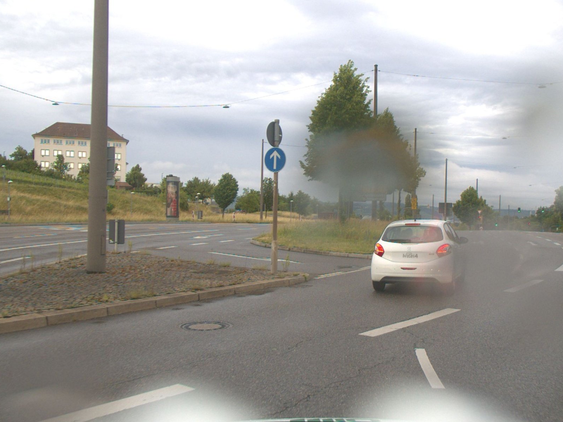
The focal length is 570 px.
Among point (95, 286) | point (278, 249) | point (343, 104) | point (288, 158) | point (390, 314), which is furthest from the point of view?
point (343, 104)

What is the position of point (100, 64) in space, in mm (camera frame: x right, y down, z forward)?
(-3985, -3073, 12670)

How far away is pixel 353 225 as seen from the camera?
34.4 m

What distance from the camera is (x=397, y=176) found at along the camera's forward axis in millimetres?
48107

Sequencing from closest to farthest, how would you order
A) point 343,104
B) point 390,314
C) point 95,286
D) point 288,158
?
point 390,314
point 95,286
point 288,158
point 343,104

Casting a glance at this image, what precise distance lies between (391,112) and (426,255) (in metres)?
40.6

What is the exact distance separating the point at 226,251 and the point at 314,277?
338 inches

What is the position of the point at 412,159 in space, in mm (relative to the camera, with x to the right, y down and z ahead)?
(13914, -5196, 59886)

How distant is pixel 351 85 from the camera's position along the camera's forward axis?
3518 cm

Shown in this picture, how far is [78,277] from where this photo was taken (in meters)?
12.0

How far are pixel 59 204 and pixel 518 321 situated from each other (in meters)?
76.5

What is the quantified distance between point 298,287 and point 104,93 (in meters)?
5.92

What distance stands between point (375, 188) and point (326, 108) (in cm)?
860

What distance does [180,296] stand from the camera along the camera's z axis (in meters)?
10.1

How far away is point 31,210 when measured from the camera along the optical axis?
230 feet

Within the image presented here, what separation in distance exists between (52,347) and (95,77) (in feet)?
24.7

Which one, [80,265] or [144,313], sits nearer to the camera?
[144,313]

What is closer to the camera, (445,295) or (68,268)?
(445,295)

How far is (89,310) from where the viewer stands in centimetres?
866

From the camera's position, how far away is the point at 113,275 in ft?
40.3

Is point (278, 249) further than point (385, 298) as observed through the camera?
Yes

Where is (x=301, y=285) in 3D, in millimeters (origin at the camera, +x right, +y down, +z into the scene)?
(465, 1626, 12988)

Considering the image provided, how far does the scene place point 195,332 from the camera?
7613mm
